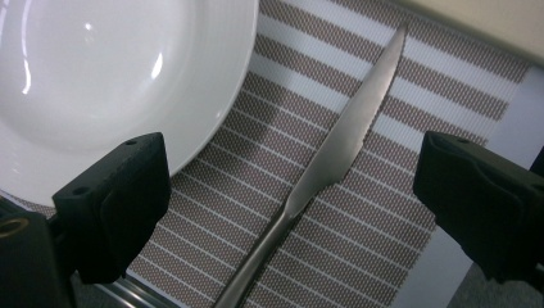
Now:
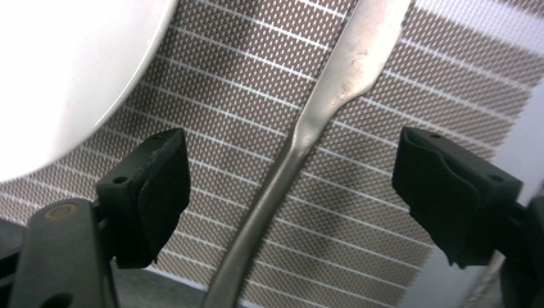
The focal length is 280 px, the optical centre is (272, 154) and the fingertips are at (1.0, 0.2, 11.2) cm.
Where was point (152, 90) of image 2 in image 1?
[195, 160]
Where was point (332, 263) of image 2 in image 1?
out of view
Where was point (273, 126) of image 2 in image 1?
[273, 195]
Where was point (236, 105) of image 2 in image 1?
[250, 178]
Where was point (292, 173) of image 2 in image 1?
[282, 232]
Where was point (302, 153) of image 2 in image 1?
[291, 217]
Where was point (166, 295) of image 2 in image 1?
out of view
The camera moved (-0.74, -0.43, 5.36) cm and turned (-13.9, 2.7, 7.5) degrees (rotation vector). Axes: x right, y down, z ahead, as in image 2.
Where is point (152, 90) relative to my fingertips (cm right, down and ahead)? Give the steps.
Match in image 1: (195, 160)
Lens distortion: small
Without the rotation = (195, 160) rotated by (13.9, -2.7, -7.5) degrees = (176, 102)
Shift in x = 176 - 152 = 24 px
Pixels from centre = 176 - 272 = -96 px
Depth = (focal length * move right - pixels from centre * move ahead) / shift = (280 * (-0.74) - (-96) * 5.36) / 24 = (-207.2 - (-514.56)) / 24 = 307.36 / 24 = 12.8 cm
Right of the camera = (x - centre x) * depth / focal length = (152 - 272) * 12.8 / 280 = -5.5 cm
Down from the camera = (y - centre y) * depth / focal length = (90 - 154) * 12.8 / 280 = -2.9 cm
Offset = (right, down, depth) - fingertips = (-5.5, -2.9, 12.8) - (1.0, 0.2, 11.2) = (-6.5, -3.1, 1.6) cm
If I closed now, would that point be between the fingertips? no
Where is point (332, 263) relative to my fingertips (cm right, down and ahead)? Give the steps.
Match in image 1: out of view, so can't triangulate
Depth by eye ~ 14.1 cm
Right of the camera = (x - centre x) * depth / focal length = (332 - 272) * 14.1 / 280 = 3.0 cm
Down from the camera = (y - centre y) * depth / focal length = (263 - 154) * 14.1 / 280 = 5.5 cm
Offset = (right, down, depth) - fingertips = (3.0, 5.5, 14.1) - (1.0, 0.2, 11.2) = (2.0, 5.3, 2.9) cm
If I closed now, would that point be between the fingertips? no
